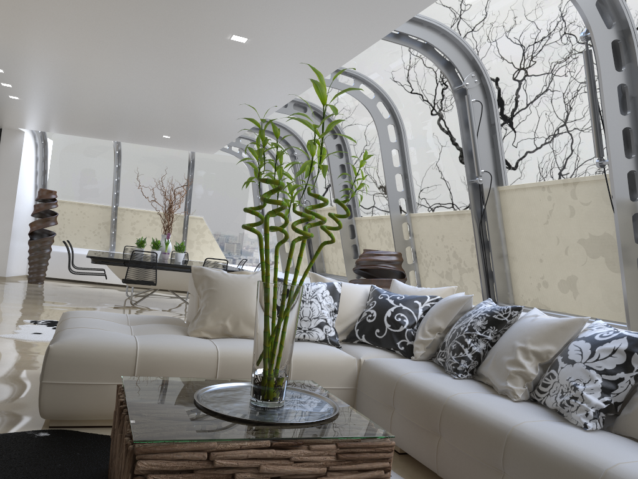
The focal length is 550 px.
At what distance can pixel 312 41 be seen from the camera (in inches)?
185

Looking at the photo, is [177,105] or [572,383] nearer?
[572,383]

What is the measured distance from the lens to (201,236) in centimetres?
1250

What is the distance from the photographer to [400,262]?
5.73m

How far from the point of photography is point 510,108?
4928 millimetres

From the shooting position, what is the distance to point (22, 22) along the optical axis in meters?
5.04

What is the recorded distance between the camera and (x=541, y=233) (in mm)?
4746

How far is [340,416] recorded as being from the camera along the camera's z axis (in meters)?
2.29

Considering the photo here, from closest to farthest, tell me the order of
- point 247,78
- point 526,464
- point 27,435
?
point 526,464 → point 27,435 → point 247,78

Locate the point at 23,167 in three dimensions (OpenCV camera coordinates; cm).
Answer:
(-585, -143, 1095)

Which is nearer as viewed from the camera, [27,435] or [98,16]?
[27,435]

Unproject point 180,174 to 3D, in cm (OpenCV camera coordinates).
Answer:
(-304, -143, 1216)

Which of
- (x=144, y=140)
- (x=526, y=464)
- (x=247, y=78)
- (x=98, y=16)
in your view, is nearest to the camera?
(x=526, y=464)

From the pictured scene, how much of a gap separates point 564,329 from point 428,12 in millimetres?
3090

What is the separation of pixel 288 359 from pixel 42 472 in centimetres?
118

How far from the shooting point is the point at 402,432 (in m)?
3.02

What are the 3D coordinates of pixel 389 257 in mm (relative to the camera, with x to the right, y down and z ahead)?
(723, 188, 5646)

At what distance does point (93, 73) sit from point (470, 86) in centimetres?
422

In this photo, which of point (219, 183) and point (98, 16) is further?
point (219, 183)

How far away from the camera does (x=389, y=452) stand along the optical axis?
210 cm

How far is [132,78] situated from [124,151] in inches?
230

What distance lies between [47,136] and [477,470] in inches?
457

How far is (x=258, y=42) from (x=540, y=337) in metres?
3.46
